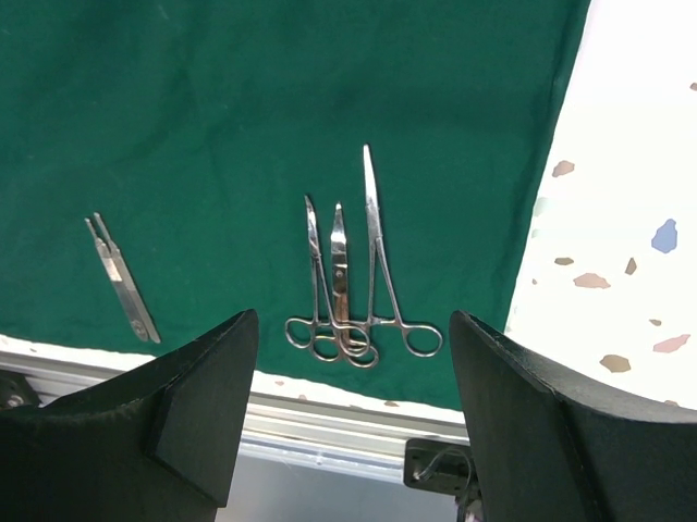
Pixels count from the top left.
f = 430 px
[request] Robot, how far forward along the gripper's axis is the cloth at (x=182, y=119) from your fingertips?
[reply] 13 centimeters.
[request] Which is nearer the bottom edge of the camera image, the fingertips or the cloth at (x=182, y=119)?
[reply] The fingertips are nearer the bottom of the camera image than the cloth at (x=182, y=119).
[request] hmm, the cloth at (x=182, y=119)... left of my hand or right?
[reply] Left for the cloth at (x=182, y=119).
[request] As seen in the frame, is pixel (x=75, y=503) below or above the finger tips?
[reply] Pixel (x=75, y=503) appears below the finger tips in the frame.
